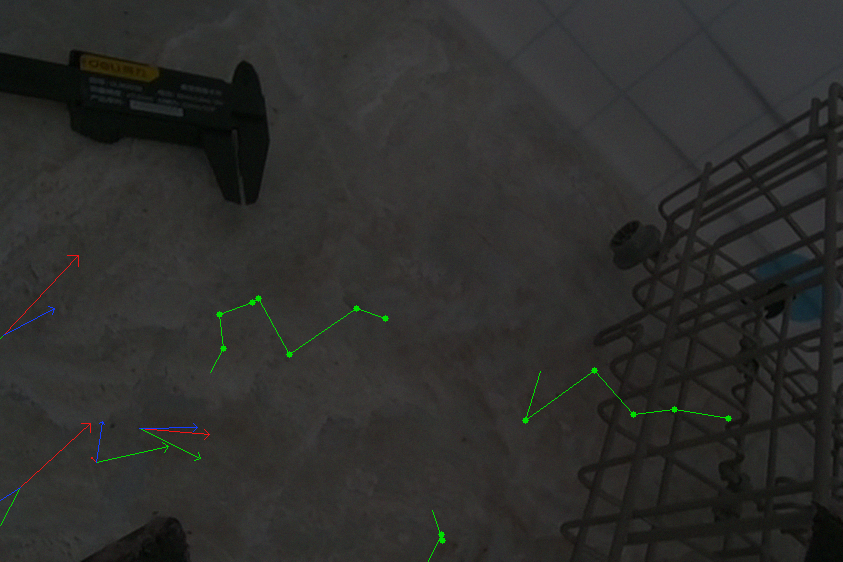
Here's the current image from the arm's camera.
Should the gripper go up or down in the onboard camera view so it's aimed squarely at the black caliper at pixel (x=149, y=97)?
up
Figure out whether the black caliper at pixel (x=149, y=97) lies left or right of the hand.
left
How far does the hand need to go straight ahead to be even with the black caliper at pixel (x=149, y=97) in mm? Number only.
205
